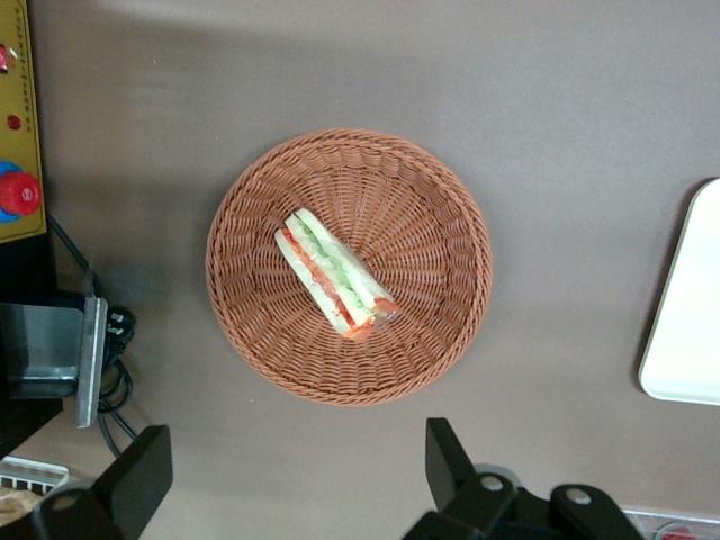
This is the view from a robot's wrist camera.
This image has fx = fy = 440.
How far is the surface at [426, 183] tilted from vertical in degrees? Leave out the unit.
23
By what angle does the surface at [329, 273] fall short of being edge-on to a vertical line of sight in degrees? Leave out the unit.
45
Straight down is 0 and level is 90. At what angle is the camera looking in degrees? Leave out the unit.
15
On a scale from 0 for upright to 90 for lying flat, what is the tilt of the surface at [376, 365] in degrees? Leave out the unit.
37
